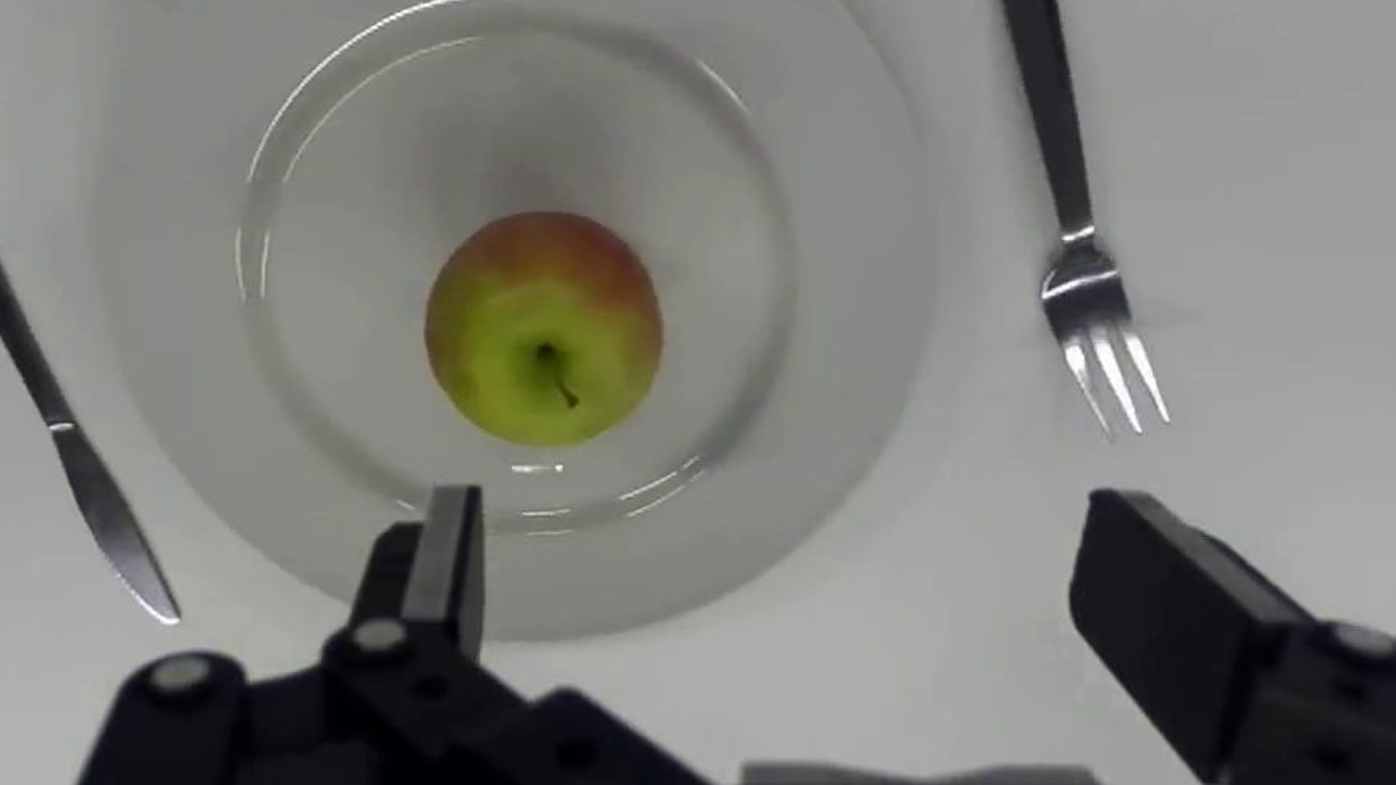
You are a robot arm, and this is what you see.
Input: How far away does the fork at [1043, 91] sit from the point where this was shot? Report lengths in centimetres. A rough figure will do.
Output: about 32 centimetres
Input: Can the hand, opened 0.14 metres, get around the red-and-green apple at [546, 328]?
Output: yes
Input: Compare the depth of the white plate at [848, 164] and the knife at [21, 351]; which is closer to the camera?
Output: the white plate
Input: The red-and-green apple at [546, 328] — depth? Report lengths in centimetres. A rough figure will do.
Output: about 29 centimetres
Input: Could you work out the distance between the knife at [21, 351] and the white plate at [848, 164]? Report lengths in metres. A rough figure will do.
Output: about 0.28 metres
